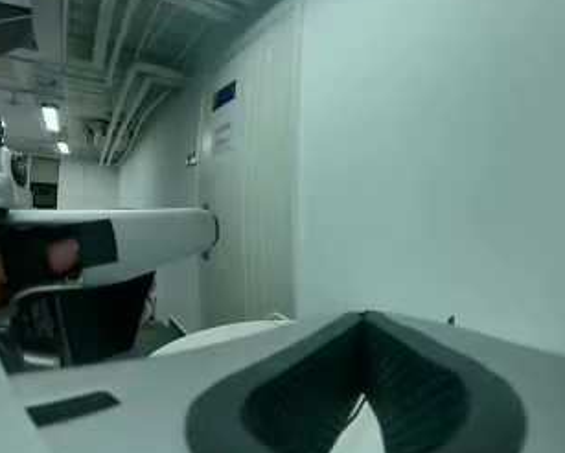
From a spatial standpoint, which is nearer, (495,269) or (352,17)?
(495,269)

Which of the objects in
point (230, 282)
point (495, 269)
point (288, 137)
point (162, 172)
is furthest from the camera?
point (162, 172)

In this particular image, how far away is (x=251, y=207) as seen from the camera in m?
1.24

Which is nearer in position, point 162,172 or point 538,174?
point 538,174

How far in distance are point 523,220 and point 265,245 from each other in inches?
35.96

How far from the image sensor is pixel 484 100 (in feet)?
1.53

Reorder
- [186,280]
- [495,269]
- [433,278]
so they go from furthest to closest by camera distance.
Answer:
[186,280], [433,278], [495,269]

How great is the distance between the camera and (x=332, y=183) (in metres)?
0.86

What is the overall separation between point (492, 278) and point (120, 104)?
3.22 metres

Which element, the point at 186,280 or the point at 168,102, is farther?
the point at 168,102

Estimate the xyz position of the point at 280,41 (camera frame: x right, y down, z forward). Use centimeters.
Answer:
(-4.7, -80.2, 107.9)

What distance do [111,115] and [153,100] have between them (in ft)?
2.53

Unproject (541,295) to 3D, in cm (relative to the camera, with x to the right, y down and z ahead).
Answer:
(50.0, 16.6, 40.4)

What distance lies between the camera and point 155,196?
2681mm

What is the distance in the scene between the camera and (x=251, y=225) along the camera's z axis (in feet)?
4.08

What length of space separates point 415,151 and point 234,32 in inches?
57.34

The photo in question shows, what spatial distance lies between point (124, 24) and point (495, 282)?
2.31 m

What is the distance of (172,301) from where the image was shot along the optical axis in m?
2.27

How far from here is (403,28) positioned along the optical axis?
61.4cm

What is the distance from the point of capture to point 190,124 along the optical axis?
194.6 centimetres

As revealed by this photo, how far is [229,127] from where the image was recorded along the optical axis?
143.1 centimetres

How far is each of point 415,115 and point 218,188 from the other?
1.13m

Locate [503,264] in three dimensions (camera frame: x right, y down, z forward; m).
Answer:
(0.451, 0.099, 0.468)
